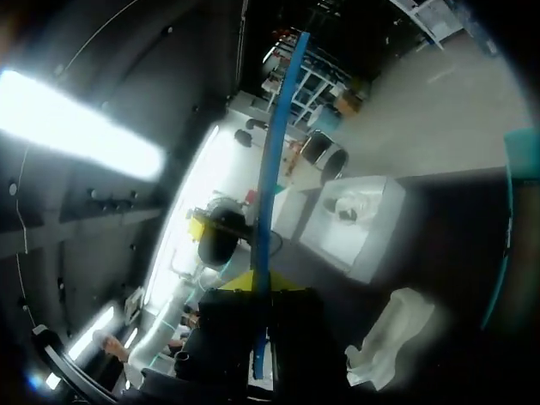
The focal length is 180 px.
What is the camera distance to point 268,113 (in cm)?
459.5

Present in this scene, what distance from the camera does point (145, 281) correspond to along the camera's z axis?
13.935 feet

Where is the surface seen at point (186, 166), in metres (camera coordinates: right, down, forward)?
(-2.193, -0.970, 4.372)

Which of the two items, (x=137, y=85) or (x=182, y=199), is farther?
(x=182, y=199)

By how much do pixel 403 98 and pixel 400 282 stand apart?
228.1cm

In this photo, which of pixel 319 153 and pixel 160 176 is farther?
pixel 160 176

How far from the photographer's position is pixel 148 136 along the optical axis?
276.2 centimetres

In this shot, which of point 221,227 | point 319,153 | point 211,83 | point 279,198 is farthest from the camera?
point 211,83

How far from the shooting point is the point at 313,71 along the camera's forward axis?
94.85 inches

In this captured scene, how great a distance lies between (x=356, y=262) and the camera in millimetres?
402

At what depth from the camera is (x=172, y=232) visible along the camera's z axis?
4.325 m

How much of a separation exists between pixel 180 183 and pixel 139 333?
535.8cm

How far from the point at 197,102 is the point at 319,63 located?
3128mm

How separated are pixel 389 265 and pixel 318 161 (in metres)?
1.387

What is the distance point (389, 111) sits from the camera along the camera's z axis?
1.719m

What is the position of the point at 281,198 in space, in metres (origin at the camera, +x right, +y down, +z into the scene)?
(0.075, -0.026, 1.221)

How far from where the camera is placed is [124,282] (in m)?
3.712

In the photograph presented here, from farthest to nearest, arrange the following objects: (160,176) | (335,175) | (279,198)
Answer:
(160,176), (335,175), (279,198)

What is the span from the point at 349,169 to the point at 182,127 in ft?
12.927

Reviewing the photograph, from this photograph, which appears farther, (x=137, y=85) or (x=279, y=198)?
(x=137, y=85)

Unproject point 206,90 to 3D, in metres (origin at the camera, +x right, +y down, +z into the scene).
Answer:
(-1.624, -2.923, 3.858)

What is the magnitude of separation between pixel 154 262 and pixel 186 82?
4.724 meters

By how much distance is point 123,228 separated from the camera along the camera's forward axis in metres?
3.267
